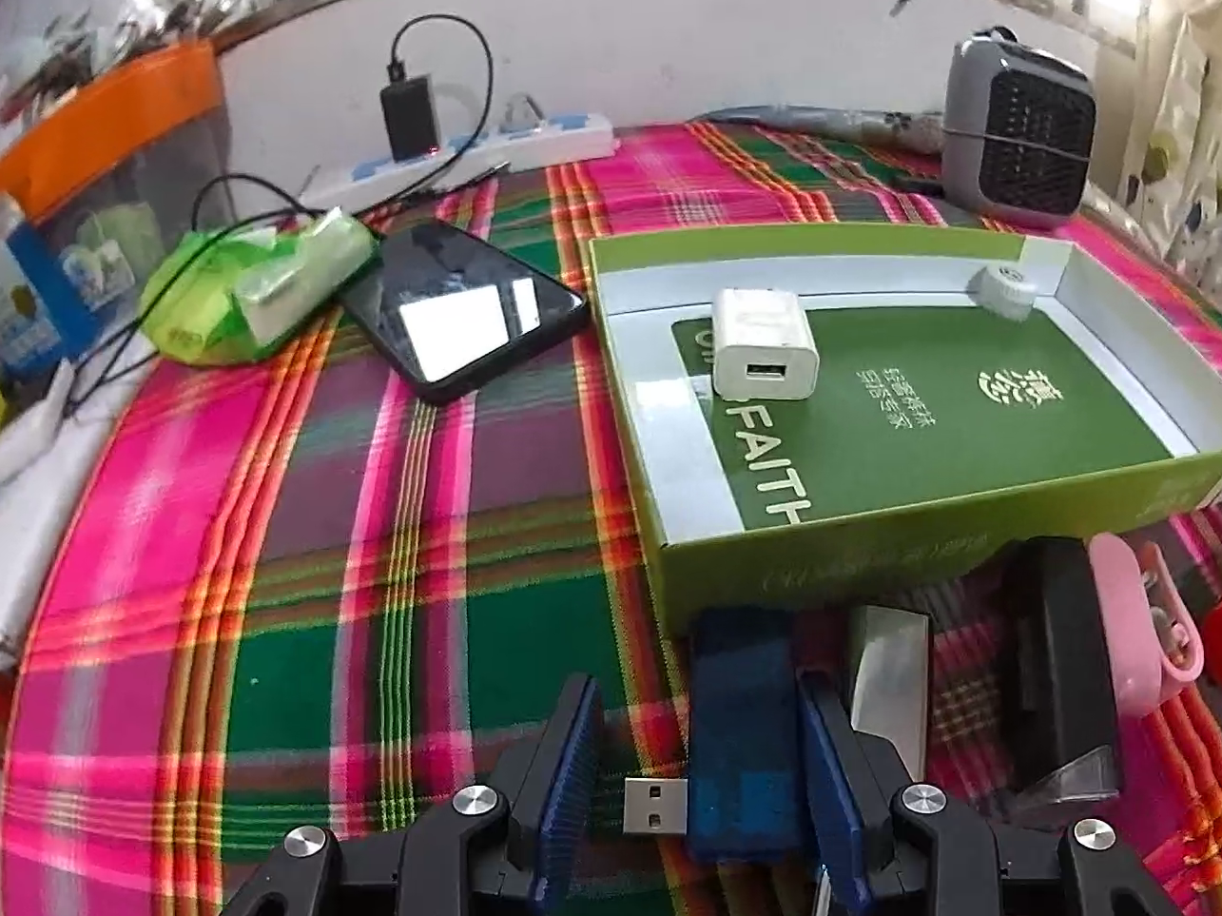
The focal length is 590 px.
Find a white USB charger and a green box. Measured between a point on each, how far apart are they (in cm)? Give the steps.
White USB charger: pixel (766, 346), depth ~ 17.1 cm
Green box: pixel (950, 433), depth ~ 17.7 cm
Gap across the image ~ 6.7 cm
Depth gap = 17.7 - 17.1 = 0.6 cm
Distance = sqrt(gap across the image**2 + depth gap**2) = sqrt(6.7**2 + 0.6**2) = 6.7 cm
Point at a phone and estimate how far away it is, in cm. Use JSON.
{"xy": [443, 303], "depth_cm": 21.5}
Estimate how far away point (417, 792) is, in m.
0.111
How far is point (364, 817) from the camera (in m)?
0.106
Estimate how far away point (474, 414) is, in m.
0.184
